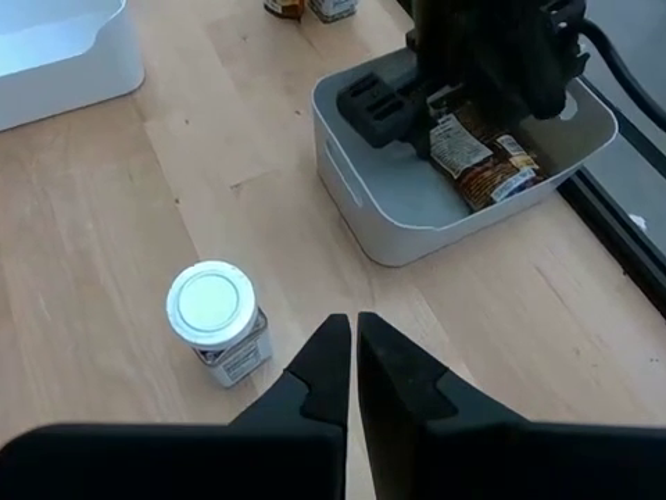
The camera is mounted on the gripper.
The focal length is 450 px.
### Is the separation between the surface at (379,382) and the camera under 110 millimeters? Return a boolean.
True

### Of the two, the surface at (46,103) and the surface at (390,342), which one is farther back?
The surface at (46,103).

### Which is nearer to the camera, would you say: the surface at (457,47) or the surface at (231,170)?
The surface at (457,47).

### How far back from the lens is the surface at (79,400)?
293 millimeters.

